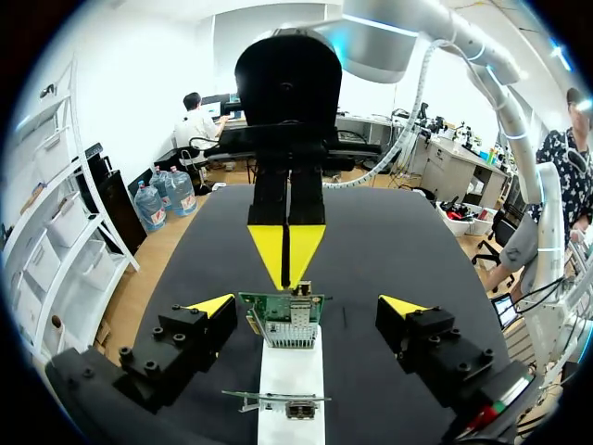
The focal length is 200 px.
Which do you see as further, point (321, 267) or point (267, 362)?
point (321, 267)

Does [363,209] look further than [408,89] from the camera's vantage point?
No

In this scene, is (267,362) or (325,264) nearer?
(267,362)

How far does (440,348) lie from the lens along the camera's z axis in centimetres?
5.2

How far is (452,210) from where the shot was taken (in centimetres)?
149.9

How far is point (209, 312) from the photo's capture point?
0.251ft

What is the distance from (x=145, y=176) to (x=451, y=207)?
3295 mm

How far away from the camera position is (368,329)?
0.832 feet

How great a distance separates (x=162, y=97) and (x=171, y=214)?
1.626 meters

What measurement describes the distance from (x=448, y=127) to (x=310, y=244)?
2902 mm

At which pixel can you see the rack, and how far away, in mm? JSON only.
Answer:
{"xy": [289, 381], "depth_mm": 188}

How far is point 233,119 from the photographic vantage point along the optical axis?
208.3 centimetres

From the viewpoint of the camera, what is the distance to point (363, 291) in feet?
1.010

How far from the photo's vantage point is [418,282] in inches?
12.46

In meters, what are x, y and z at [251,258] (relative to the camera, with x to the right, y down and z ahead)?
(-0.103, 0.060, 0.358)

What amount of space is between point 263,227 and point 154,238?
188.9 centimetres

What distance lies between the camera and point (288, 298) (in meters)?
0.137

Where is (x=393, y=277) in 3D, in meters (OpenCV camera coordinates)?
(0.163, 0.095, 0.328)
